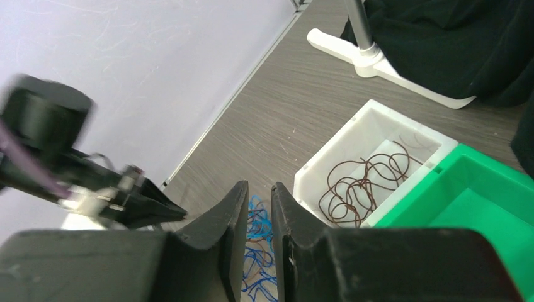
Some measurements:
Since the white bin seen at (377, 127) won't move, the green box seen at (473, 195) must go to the left in the image to meet it.
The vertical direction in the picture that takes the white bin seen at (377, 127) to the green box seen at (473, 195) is down.
